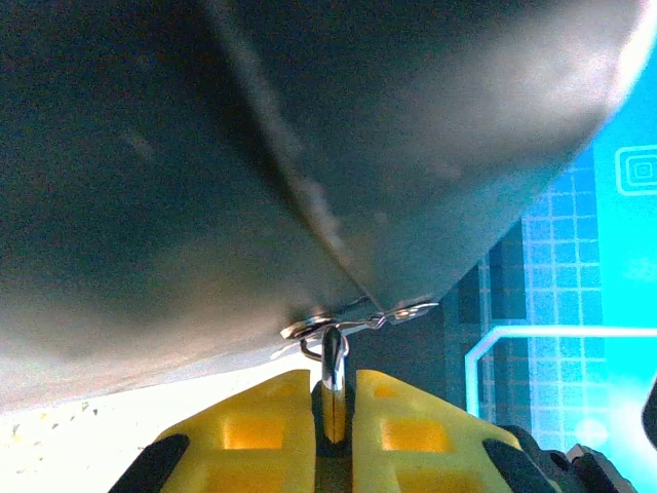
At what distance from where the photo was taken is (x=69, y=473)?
120 millimetres

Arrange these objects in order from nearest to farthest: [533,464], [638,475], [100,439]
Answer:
[533,464]
[100,439]
[638,475]

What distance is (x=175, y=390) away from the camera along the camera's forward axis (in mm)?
177

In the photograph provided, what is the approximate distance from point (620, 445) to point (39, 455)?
73.0cm

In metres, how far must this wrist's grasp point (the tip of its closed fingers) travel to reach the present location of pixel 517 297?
0.617

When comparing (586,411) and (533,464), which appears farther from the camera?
(586,411)

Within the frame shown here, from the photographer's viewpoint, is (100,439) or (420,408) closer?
(420,408)

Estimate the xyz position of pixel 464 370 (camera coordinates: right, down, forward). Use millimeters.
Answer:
(219, 200, 640)

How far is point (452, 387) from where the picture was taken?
2.108 feet

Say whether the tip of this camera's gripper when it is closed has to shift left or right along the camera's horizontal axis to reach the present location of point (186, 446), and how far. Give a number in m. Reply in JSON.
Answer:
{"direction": "left", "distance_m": 0.023}

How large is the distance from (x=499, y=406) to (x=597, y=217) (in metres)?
0.332

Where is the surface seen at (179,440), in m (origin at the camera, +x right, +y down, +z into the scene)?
(-0.023, 0.030, 0.061)

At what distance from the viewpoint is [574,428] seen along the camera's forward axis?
59.7cm

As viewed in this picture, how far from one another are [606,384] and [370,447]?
69.4 cm

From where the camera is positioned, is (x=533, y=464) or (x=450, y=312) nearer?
(x=533, y=464)

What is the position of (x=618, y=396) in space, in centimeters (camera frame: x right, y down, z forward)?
(43.0, 22.4, 58.6)

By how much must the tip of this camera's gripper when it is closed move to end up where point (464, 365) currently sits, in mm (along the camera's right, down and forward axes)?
(218, 157, 548)

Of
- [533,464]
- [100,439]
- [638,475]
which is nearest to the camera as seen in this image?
[533,464]

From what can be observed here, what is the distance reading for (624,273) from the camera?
0.597 metres

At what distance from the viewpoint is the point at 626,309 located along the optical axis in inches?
23.30

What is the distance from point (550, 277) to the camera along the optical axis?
2.041ft

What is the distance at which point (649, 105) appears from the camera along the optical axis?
0.609 meters

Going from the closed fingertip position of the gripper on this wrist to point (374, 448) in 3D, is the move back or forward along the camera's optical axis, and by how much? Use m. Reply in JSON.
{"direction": "back", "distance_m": 0.033}

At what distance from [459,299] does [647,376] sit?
0.928 feet

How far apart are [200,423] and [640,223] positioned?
28.65 inches

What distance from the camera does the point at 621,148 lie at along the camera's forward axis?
0.613 metres
